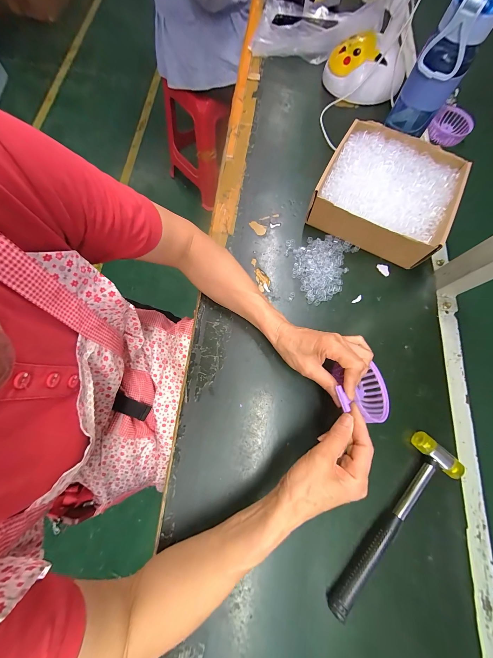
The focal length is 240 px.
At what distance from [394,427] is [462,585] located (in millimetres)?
185

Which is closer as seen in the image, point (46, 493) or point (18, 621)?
point (18, 621)

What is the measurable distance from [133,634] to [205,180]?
1.328 m

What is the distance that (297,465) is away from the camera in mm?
257

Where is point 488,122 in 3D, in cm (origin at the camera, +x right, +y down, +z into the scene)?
(83.8, -71.6, 82.8)

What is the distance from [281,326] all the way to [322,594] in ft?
1.091

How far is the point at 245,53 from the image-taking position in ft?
1.854

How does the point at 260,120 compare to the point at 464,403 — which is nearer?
the point at 464,403

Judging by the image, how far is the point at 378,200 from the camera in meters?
0.389

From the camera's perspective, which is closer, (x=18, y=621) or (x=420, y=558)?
(x=18, y=621)

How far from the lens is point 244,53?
1.858ft

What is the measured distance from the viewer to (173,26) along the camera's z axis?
0.731m

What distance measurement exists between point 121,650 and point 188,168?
4.631ft

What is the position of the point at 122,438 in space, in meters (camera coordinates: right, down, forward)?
(-0.193, 0.171, 0.375)

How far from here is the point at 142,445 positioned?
39.9 cm

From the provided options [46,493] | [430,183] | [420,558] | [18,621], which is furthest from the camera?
[430,183]

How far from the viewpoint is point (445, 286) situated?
0.397 metres

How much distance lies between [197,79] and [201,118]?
4.44 inches

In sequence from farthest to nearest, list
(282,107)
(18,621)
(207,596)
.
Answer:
(282,107)
(207,596)
(18,621)

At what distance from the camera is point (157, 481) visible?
0.425 m

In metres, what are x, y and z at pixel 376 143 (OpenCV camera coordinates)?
(0.222, -0.317, 0.410)

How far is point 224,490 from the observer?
32.6 centimetres

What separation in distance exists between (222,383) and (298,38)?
78.8 cm
